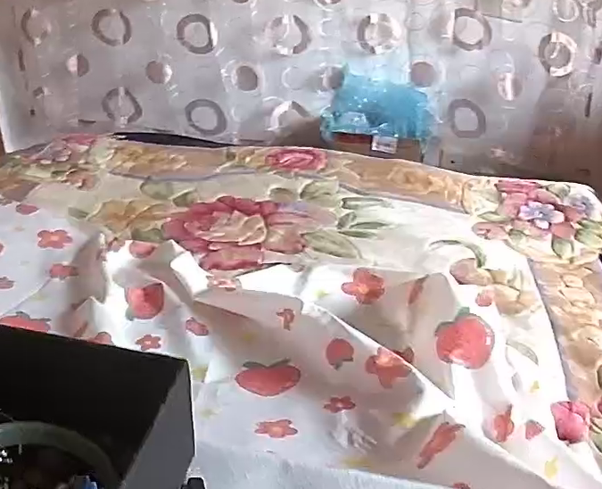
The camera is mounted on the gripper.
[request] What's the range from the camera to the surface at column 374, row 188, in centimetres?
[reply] 117.1
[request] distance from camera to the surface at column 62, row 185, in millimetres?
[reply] 1103
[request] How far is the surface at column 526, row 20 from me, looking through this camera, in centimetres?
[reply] 165.5
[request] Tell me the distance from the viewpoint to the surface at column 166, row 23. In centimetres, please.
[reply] 183.8
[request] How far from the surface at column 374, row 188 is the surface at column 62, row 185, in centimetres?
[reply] 66.3
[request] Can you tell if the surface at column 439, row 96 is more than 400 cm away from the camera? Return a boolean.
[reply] False
